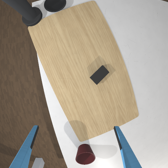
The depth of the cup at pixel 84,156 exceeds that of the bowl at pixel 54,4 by 97 mm.
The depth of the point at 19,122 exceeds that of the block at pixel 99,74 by 827 mm.
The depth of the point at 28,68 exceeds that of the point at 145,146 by 622 mm.
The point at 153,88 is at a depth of 470 mm.
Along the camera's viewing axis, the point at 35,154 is 1342 mm out.
